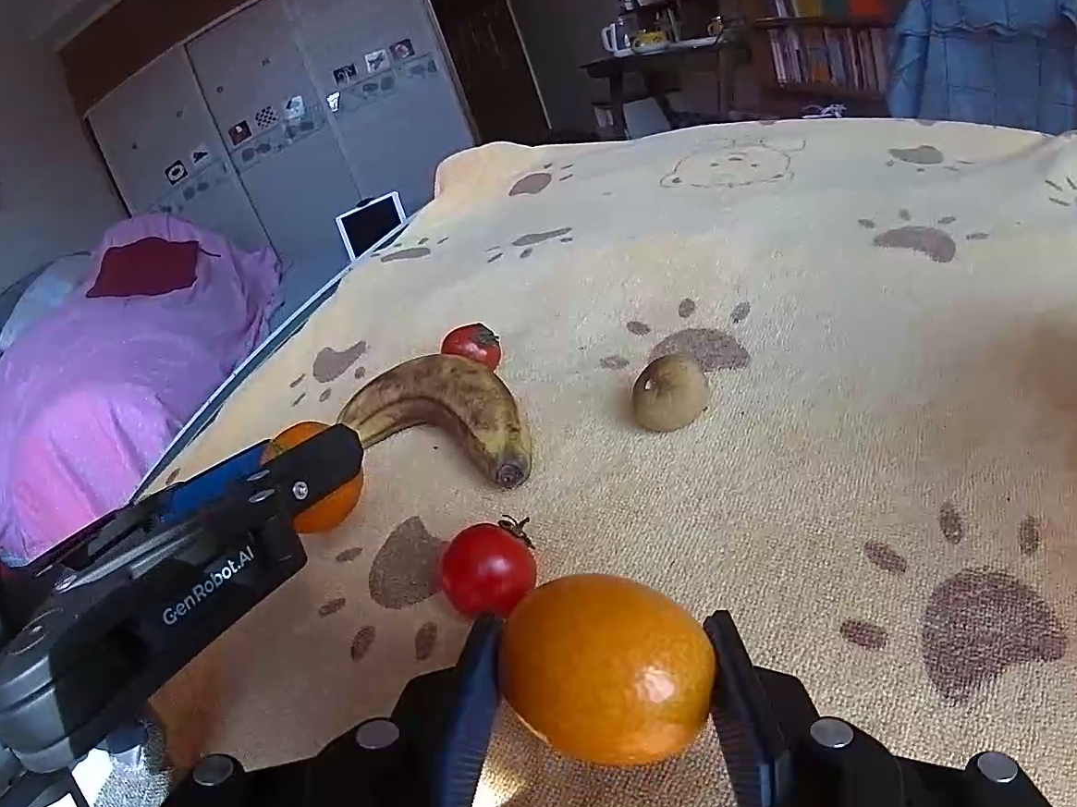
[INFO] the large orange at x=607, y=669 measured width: 0.041 m
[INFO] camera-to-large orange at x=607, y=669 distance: 0.097 m
